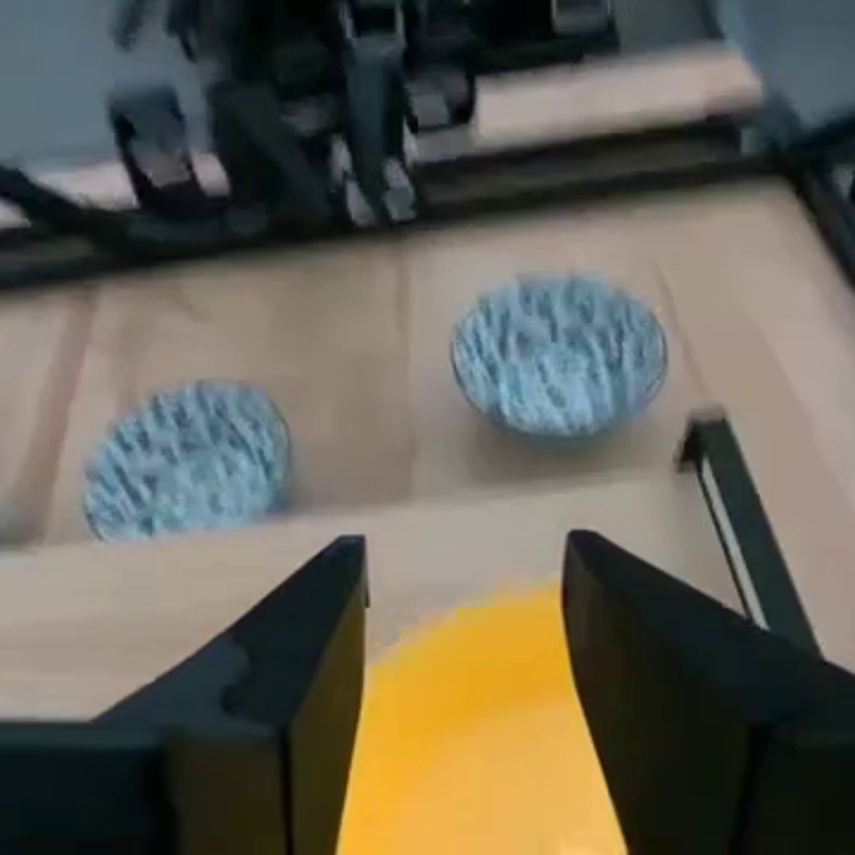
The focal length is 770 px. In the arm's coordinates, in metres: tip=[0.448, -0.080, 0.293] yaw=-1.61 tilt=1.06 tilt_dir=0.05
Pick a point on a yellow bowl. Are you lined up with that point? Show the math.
Yellow bowl: at (466, 727)
Where the gripper would land if lowered vertically: (488, 759)
Error right in the picture ~ -0.005 m
Error up in the picture ~ 0.007 m
Picture right, in the arm's axes = (cos(yaw), sin(yaw)) = (cos(-1.61), sin(-1.61)) = (-0.039, -0.999)
Picture up, in the arm's axes = (-sin(yaw), cos(yaw)) = (0.999, -0.039)
Move = error right * picture right + error up * picture up = -0.005 * (-0.039, -0.999) + 0.007 * (0.999, -0.039) = (0.007, 0.005) m
New position = tip + move = (0.448, -0.080) + (0.007, 0.005) = (0.455, -0.075) m
Distance to move = sqrt(0.007**2 + 0.005**2) = 0.009 m
Lined up (within 0.02 m)? 0.009 < 0.02, so yes
